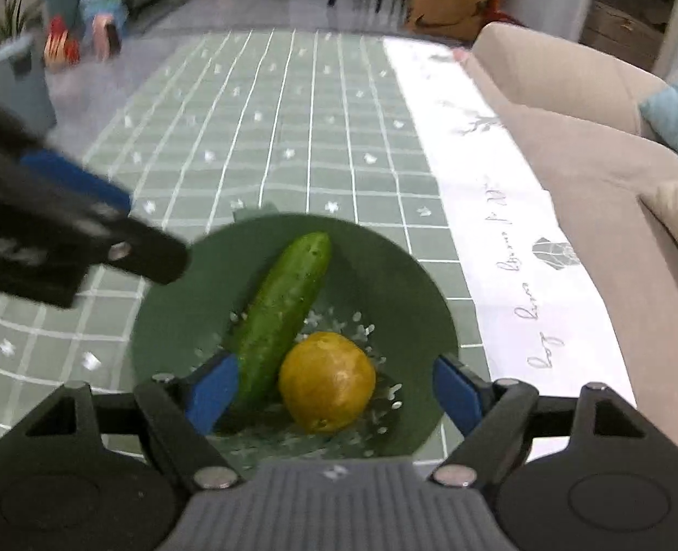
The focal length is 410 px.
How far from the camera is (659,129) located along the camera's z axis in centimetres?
67.2

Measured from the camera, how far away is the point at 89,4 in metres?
1.656

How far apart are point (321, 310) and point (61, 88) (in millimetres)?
2030

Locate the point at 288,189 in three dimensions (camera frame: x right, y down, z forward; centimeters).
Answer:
(-5.5, -9.2, 43.2)

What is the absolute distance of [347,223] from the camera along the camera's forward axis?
29.1 cm

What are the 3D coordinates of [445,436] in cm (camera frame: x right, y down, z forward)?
(7.7, 11.8, 27.5)

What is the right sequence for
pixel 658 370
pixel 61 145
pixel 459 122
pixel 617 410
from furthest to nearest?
pixel 61 145
pixel 459 122
pixel 658 370
pixel 617 410

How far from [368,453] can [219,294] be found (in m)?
0.159

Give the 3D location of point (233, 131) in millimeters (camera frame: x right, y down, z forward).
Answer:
(-140, -192, 508)

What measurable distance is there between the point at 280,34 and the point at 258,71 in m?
0.224

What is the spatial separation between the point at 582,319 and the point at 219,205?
38.9 cm

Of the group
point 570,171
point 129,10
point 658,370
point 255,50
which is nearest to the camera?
point 658,370

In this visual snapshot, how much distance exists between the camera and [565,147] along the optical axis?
0.567m

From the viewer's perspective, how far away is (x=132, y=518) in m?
0.045

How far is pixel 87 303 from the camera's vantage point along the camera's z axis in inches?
12.54

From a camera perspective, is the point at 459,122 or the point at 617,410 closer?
the point at 617,410

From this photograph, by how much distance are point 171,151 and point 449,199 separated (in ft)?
1.139

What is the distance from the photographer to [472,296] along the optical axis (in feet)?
1.179

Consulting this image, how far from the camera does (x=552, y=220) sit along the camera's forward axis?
44.3 centimetres

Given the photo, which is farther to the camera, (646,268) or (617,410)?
(646,268)

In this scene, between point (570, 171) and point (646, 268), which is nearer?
point (646, 268)

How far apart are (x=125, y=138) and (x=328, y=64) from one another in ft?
1.283

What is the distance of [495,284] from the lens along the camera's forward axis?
371 mm
